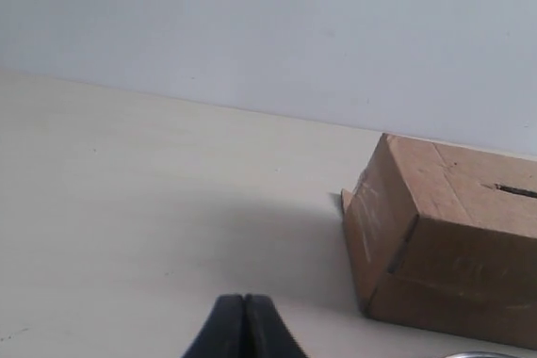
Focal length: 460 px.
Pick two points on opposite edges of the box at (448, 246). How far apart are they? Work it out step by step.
True size ≈ 16.6 cm
Edges: (433, 329), (467, 148)
Size in pixels = sqrt((467 - 433)^2 + (329 - 148)^2) = 184 px
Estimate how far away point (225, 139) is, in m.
0.59
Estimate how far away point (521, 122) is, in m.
0.71
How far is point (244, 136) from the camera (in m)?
0.61
